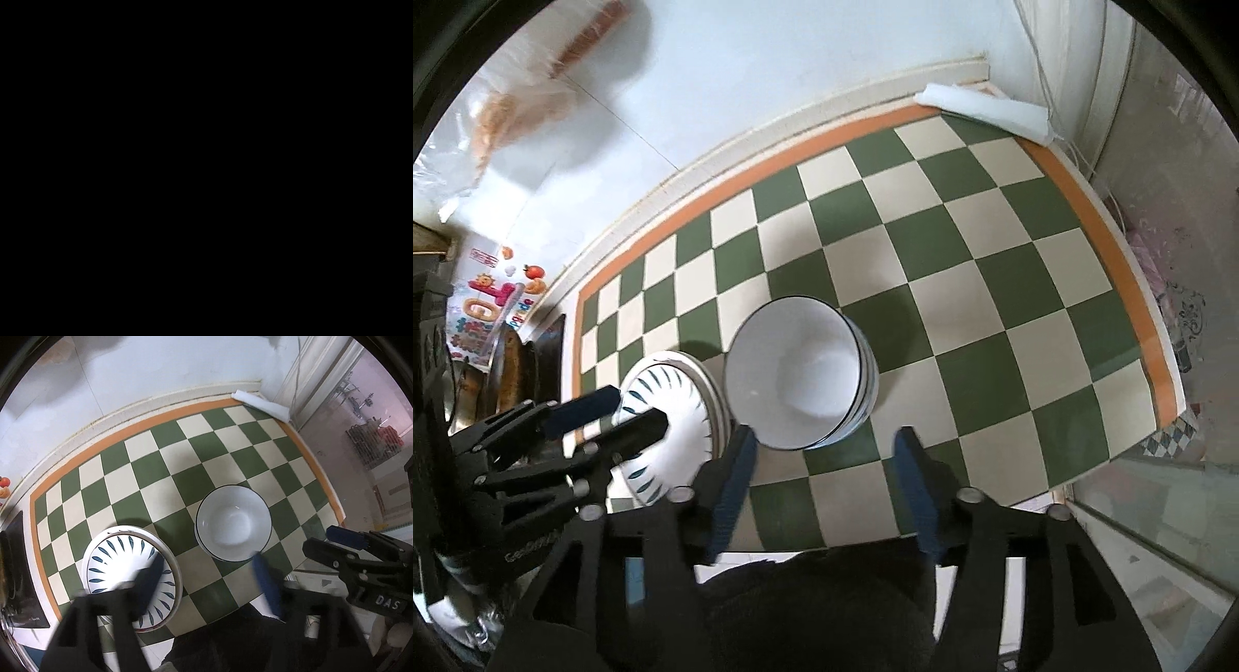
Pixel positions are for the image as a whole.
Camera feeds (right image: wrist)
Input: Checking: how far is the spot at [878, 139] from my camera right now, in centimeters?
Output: around 37.0 centimeters
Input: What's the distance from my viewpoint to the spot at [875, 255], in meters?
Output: around 0.333 meters
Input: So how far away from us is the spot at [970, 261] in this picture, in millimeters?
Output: around 296 millimeters
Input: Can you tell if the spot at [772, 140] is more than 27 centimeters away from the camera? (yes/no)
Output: yes
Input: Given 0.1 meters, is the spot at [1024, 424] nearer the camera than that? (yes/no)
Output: no
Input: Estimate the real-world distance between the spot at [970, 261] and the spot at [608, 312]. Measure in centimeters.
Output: around 57.8 centimeters
